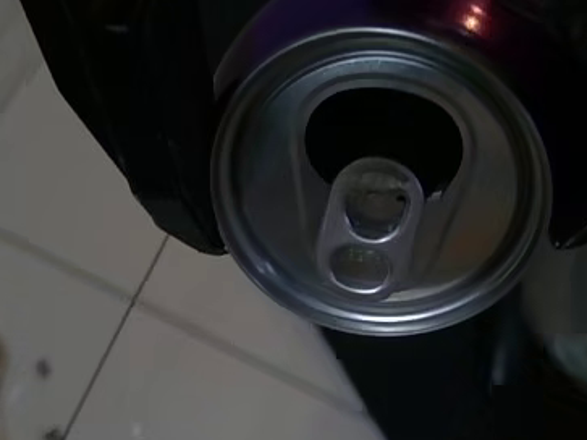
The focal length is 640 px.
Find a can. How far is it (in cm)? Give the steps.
Location: (380, 177)
Opposite edges: (220, 126), (537, 126)
Apparent span = 537 - 220 = 317 px
Real span ≈ 4.1 cm
Depth = focal length * real span / apparent span = 640 * 4.1 / 317 = 8.3 cm
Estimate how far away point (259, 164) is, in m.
0.091
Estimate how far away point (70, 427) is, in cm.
70.4
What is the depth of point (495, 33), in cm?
7.9
